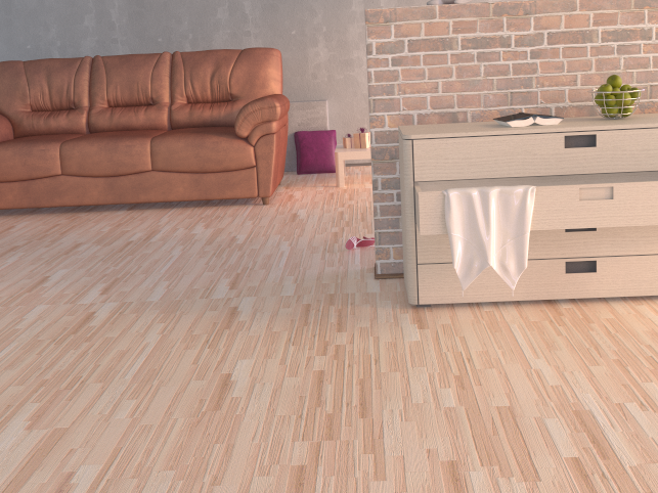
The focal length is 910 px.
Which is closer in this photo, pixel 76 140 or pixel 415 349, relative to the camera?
pixel 415 349

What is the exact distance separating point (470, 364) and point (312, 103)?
15.0 feet

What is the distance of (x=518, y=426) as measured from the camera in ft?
7.18

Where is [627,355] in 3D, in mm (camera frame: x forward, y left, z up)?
(2627, -857, -312)

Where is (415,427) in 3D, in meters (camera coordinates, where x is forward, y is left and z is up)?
(2.21, -0.21, -0.43)

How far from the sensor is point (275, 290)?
3531mm

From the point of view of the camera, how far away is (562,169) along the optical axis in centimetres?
306

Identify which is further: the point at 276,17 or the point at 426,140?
the point at 276,17

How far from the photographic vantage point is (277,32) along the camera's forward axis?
700cm

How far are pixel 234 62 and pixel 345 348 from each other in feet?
12.2

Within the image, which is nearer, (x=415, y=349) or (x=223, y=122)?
(x=415, y=349)

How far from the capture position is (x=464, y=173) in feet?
10.1

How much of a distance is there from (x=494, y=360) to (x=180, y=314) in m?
1.20

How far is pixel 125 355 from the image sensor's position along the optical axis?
285cm

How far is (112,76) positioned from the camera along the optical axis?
6114 mm

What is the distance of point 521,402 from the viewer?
2.33m

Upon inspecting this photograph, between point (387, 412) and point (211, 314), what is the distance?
1120 millimetres

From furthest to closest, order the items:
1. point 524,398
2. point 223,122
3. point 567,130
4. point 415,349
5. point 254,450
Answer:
point 223,122 > point 567,130 > point 415,349 > point 524,398 > point 254,450

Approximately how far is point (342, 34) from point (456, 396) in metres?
5.04

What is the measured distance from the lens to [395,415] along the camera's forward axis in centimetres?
229

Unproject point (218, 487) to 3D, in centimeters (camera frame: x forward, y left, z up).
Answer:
(196, 24, -51)

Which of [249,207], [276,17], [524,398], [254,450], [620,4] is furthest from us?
[276,17]

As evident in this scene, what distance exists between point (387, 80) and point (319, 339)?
1112mm
